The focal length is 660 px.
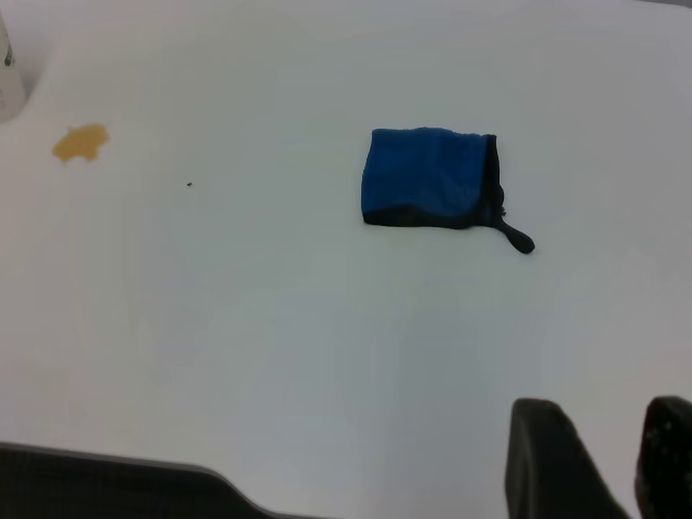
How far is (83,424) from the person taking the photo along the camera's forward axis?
47.8 centimetres

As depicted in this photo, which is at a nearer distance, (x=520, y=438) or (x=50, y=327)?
(x=520, y=438)

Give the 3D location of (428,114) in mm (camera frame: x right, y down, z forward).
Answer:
(87, -149, 651)

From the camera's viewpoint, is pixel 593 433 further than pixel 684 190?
No

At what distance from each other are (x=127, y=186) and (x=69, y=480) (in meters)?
0.259

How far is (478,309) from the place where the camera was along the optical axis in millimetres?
534

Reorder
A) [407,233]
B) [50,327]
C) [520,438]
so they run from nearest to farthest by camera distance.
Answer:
[520,438]
[50,327]
[407,233]

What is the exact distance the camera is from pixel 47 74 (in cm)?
66.7

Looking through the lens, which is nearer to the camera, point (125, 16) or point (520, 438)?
point (520, 438)

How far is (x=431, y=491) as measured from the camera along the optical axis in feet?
1.499

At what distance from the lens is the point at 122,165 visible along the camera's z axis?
60.7cm

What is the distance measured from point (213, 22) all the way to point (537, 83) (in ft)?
1.146

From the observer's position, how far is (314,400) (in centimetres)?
49.0

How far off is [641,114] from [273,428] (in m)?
0.474

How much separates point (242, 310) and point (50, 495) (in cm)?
18.6

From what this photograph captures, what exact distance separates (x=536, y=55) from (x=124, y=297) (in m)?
0.484

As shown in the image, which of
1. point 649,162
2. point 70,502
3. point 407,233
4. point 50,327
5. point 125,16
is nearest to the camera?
point 70,502

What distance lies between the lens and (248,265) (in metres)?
0.552

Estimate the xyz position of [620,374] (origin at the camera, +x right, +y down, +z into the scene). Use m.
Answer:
(0.213, 0.084, 0.506)

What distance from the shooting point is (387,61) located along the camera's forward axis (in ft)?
2.263

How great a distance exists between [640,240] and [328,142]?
0.293 m

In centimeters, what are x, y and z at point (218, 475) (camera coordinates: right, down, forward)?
(-8.4, 14.7, 46.1)

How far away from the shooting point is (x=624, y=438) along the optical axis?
0.479m
